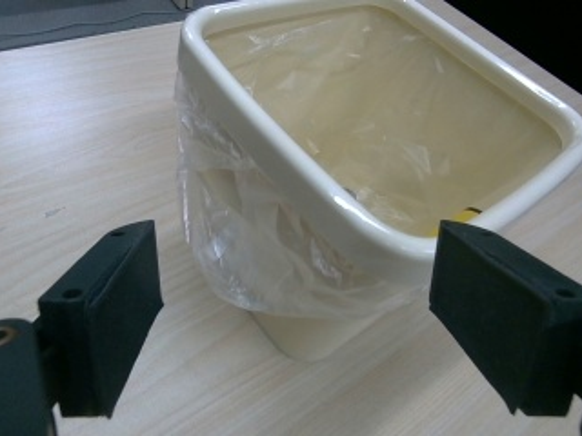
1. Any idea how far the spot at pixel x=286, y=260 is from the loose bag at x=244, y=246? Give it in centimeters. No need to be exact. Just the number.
3
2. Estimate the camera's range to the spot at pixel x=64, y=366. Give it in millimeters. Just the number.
64
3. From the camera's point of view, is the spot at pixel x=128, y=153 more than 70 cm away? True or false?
False
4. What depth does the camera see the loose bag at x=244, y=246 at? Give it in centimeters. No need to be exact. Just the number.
18
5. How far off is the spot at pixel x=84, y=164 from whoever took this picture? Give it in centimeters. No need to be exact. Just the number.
30
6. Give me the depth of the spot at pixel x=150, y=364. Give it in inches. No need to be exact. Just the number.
9
